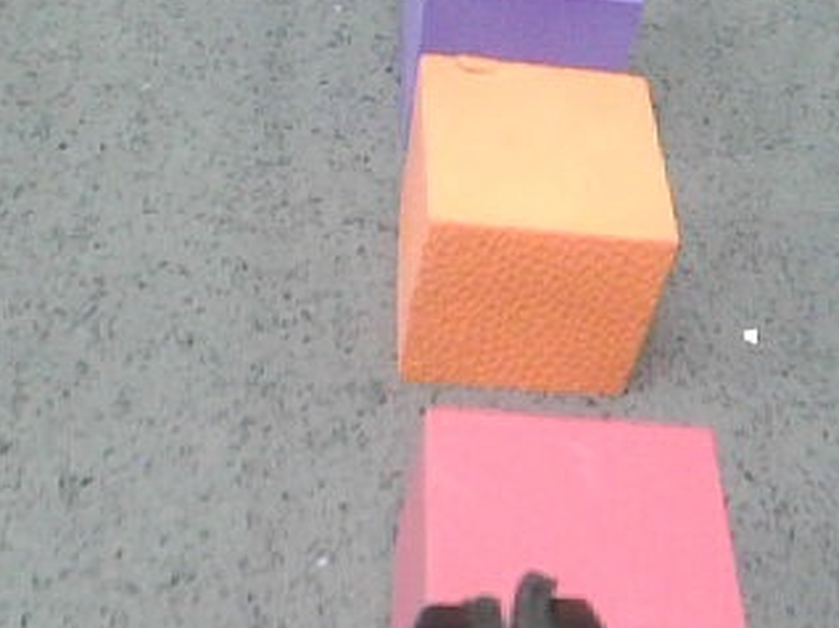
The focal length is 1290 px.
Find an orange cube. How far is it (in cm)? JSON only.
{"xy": [539, 220], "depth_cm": 29.6}
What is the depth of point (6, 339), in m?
0.32
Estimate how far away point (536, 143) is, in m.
0.31
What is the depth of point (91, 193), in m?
0.36
